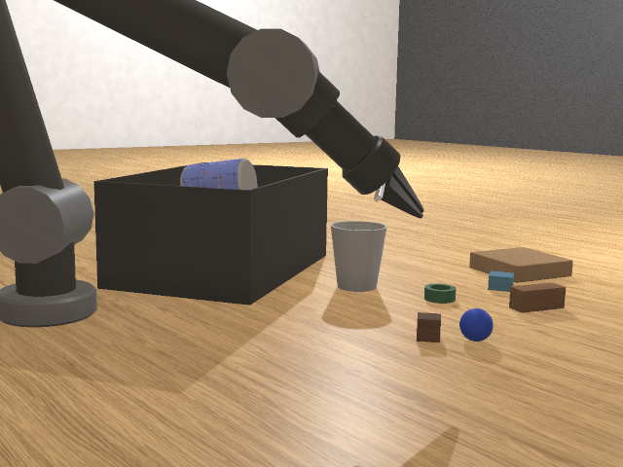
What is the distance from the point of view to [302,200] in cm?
130.2

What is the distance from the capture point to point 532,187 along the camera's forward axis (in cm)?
267.3

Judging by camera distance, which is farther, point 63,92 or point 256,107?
point 63,92

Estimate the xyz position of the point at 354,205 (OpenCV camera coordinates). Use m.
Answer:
(0.123, -0.079, 2.142)

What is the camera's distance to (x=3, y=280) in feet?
4.025

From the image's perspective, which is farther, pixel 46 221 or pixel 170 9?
pixel 46 221

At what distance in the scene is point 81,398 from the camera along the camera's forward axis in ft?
2.494

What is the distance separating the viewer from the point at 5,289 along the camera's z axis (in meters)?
1.038

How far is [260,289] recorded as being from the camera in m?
1.143

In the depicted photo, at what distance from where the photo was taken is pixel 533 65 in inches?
183.39

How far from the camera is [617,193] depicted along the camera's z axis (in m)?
2.546

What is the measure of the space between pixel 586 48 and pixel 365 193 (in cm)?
389.2

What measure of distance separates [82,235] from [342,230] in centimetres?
38.8

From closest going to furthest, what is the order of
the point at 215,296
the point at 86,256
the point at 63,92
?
the point at 215,296 → the point at 86,256 → the point at 63,92

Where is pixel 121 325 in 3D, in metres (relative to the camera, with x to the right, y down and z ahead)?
(-0.253, 0.122, 1.001)

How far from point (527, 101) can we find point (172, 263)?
13.142 feet

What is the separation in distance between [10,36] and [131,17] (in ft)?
0.631
